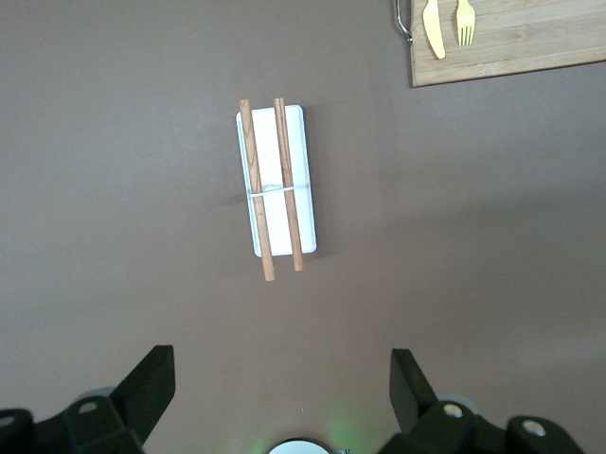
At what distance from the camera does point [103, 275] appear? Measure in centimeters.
Roughly 65.1 cm.

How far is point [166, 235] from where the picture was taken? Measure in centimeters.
Roughly 63.4 cm.

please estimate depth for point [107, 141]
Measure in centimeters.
Roughly 60.0 cm.

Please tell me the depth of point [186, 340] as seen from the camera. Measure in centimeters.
Roughly 67.7 cm.

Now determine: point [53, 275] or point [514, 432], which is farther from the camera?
Point [53, 275].

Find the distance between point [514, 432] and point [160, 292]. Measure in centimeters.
Roughly 64.6 cm.

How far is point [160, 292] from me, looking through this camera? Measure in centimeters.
Roughly 65.7 cm.

